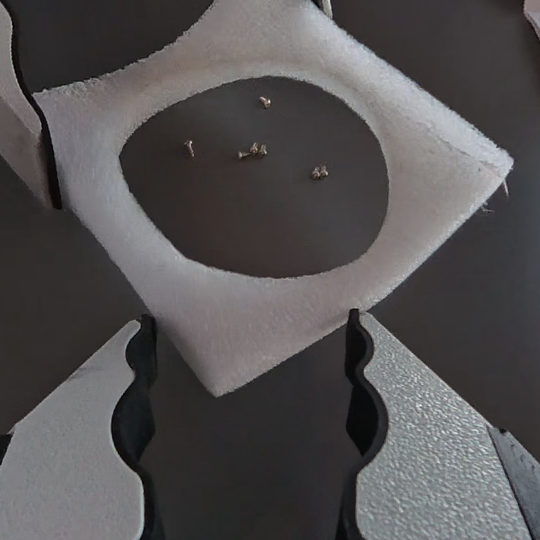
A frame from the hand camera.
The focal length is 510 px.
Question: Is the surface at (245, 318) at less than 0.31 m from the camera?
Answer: yes

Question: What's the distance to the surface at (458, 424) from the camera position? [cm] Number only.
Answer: 9.1

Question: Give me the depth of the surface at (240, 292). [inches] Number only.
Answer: 5.9

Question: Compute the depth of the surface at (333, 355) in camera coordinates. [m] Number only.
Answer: 0.169

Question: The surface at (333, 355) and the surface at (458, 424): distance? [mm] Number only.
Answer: 80

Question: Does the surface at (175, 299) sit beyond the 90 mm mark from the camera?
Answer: yes

